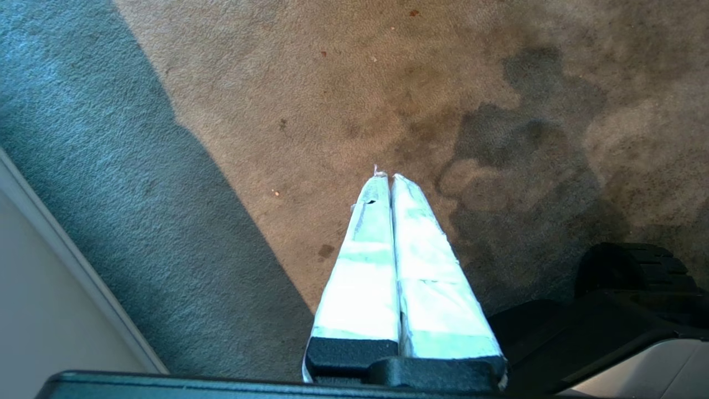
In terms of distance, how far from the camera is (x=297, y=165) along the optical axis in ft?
1.620

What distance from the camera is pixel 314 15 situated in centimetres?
44.8

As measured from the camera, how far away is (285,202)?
507 millimetres

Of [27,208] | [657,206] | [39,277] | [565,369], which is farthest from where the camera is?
[657,206]

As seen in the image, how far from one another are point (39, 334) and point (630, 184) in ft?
2.230

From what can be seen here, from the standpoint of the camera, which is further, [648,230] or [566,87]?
[648,230]

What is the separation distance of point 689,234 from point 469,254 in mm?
303

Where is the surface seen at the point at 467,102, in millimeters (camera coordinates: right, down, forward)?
(147, -136, 467)

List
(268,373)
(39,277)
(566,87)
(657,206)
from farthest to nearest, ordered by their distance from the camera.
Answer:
(268,373)
(657,206)
(566,87)
(39,277)

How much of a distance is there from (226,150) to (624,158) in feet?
1.761

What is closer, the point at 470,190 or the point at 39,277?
the point at 39,277

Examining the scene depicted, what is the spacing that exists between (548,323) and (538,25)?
0.354 metres

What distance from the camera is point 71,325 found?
335 mm

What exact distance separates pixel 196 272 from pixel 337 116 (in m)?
0.310

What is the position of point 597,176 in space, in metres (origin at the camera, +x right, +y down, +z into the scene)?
(0.330, -0.042, 0.484)

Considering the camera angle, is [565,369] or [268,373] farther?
[268,373]

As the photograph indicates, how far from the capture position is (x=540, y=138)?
1.557 feet

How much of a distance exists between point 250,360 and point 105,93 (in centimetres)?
44.0

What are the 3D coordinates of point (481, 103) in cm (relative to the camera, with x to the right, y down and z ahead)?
(16.5, -13.4, 46.7)

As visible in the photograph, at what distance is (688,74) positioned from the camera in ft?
1.475

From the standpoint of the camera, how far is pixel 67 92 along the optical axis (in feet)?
1.575

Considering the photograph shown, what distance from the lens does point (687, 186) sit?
0.483 m

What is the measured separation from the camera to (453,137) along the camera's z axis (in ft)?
1.570
